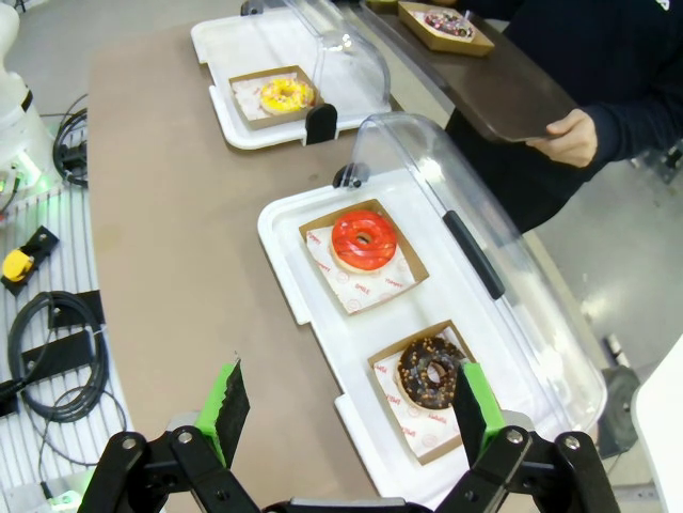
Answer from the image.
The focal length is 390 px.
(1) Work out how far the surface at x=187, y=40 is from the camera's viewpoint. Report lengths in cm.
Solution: ~74.0 cm
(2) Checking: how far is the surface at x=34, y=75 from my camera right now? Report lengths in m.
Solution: ~1.753 m
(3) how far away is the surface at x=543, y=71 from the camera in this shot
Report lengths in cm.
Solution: ~57.8 cm
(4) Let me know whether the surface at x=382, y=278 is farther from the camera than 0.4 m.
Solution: yep
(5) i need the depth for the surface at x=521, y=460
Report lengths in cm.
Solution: ~8.3 cm
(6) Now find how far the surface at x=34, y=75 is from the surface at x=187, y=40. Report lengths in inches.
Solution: ~82.8 in
